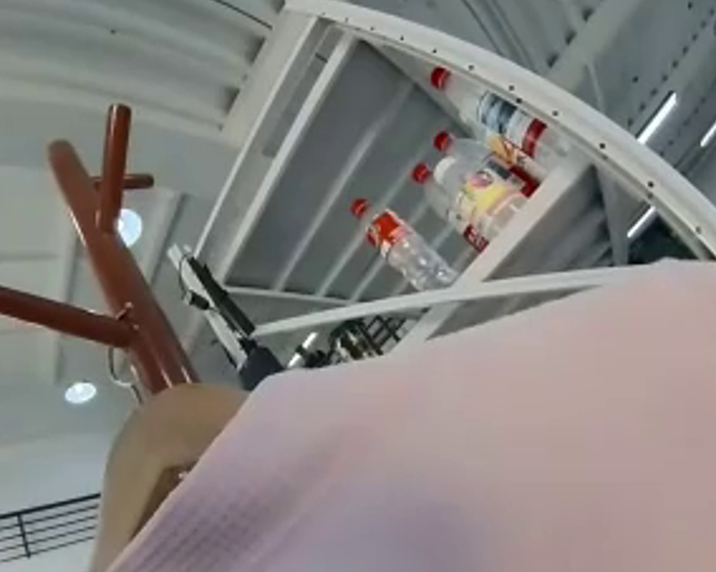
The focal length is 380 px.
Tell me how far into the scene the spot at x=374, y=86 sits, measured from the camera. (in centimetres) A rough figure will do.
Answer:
77 centimetres
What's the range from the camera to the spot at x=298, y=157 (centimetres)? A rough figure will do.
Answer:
76 centimetres
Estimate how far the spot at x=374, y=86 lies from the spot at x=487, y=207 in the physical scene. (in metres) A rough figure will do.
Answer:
0.39 metres
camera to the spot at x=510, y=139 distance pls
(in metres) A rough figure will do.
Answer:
0.51 metres
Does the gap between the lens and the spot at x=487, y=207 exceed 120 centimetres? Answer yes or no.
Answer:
No
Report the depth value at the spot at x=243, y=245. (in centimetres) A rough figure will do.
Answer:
80 centimetres
